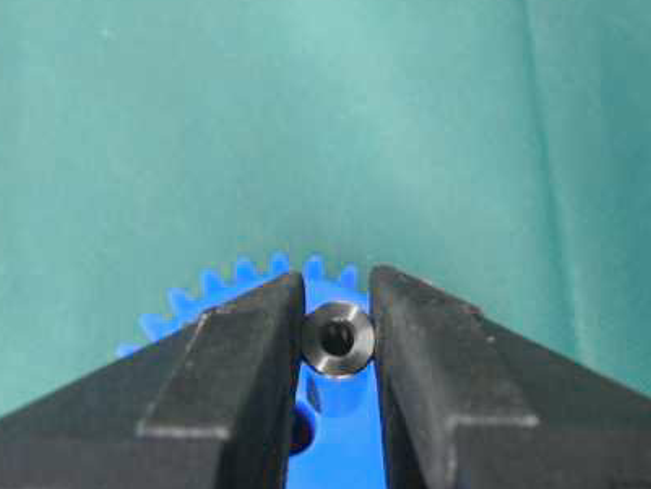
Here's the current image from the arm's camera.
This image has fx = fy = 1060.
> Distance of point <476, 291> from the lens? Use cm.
29.6 centimetres.
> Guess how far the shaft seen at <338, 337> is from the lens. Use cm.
16.2 centimetres.
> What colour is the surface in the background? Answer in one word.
Green
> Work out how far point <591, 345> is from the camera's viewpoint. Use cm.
29.3 centimetres.
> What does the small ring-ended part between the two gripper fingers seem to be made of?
It seems to be made of shiny metal.
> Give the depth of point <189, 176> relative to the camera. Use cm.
30.2 centimetres.
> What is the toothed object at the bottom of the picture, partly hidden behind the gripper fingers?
A blue gear
